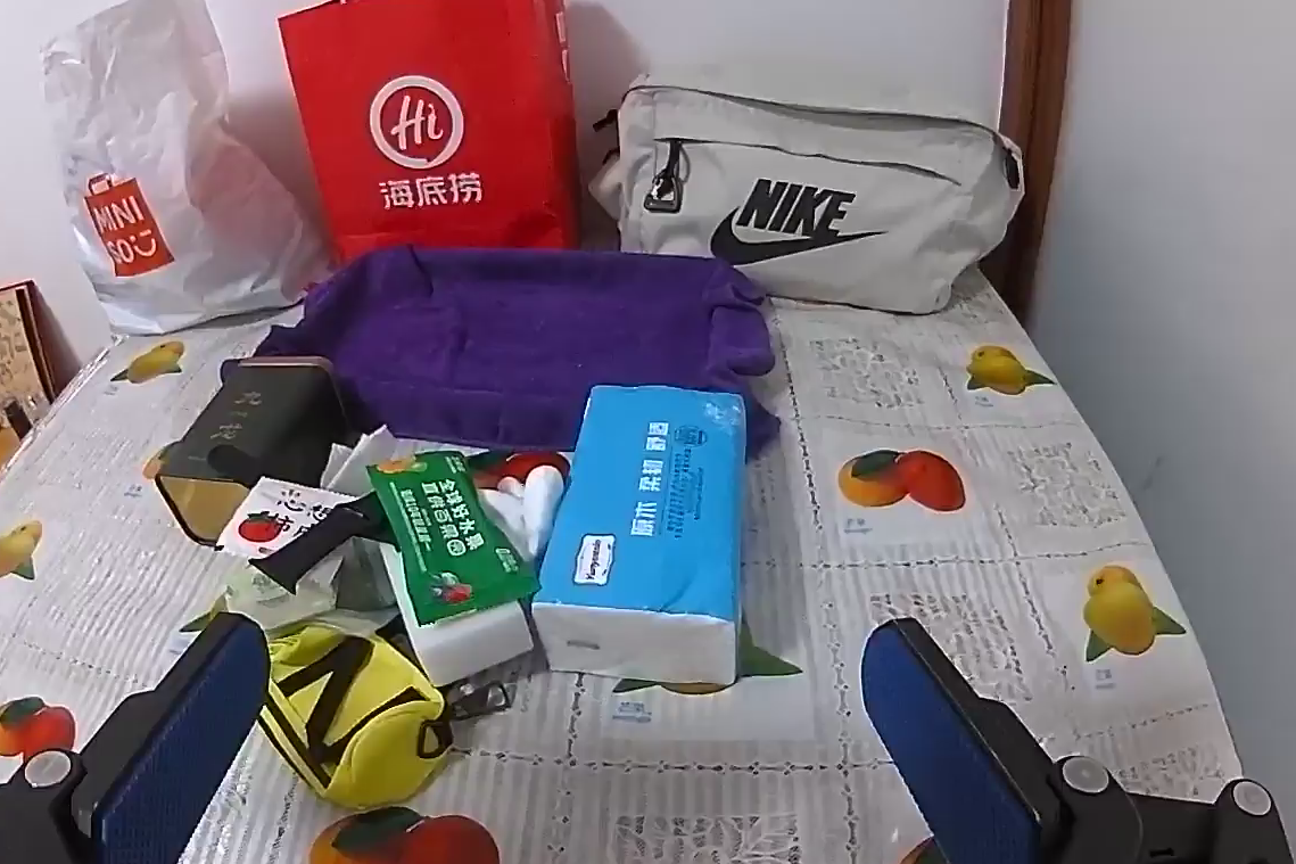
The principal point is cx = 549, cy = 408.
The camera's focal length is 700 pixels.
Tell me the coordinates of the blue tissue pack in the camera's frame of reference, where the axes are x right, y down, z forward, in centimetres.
(3.3, 5.9, 29.7)
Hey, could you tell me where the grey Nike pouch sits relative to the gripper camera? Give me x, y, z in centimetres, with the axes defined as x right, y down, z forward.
(21.3, -17.7, 51.2)
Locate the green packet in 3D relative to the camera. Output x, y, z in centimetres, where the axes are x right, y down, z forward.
(-4.8, 6.4, 31.0)
